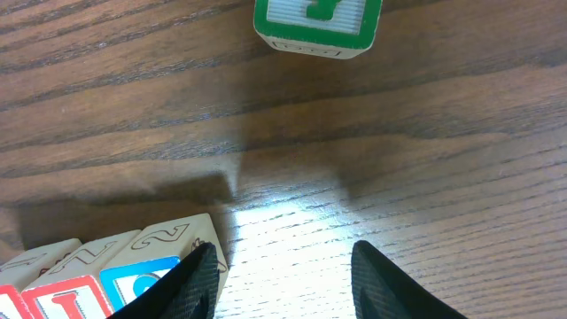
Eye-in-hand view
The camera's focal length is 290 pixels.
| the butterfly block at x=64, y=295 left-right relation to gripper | Left |
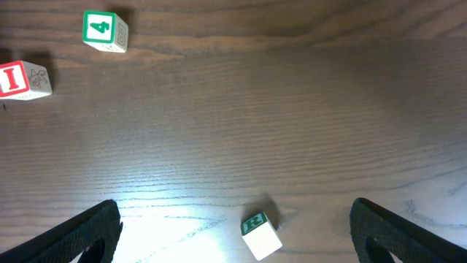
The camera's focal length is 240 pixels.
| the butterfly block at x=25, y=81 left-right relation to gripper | Left |
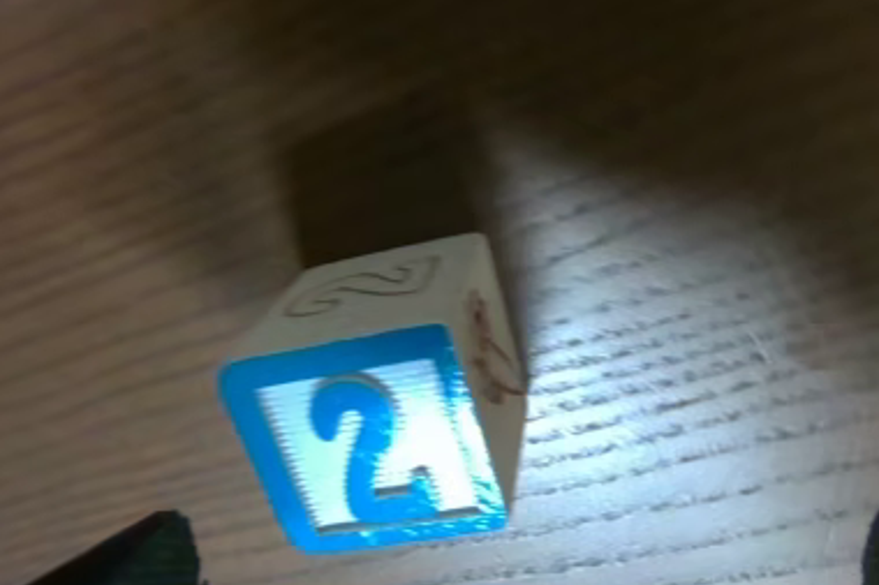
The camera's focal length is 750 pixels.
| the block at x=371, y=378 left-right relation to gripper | Left |
